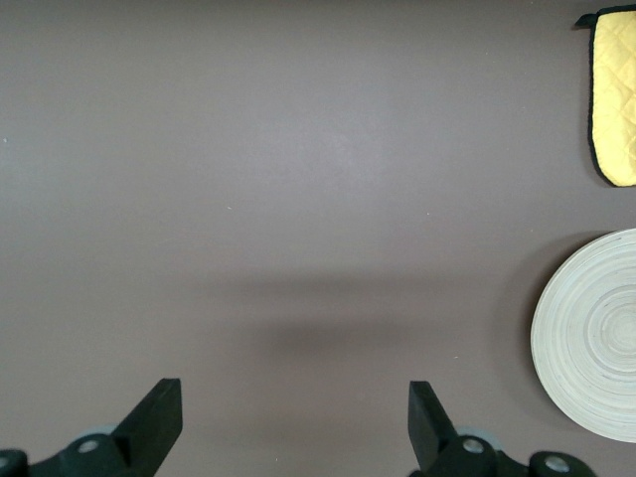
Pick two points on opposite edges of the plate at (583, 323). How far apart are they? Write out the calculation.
Physical size ~ 25.4 cm
Opposite edges: (583, 247), (583, 425)
Apparent size = 425 - 247 = 178 px
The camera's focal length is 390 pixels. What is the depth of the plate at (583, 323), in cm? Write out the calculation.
Depth = focal length * physical size / apparent size = 390 * 25.4 / 178 = 55.7 cm
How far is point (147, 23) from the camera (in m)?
0.523
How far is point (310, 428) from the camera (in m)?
0.576
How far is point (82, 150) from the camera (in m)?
0.546
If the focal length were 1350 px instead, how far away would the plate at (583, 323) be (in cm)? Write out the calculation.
Depth = focal length * physical size / apparent size = 1350 * 25.4 / 178 = 192.6 cm
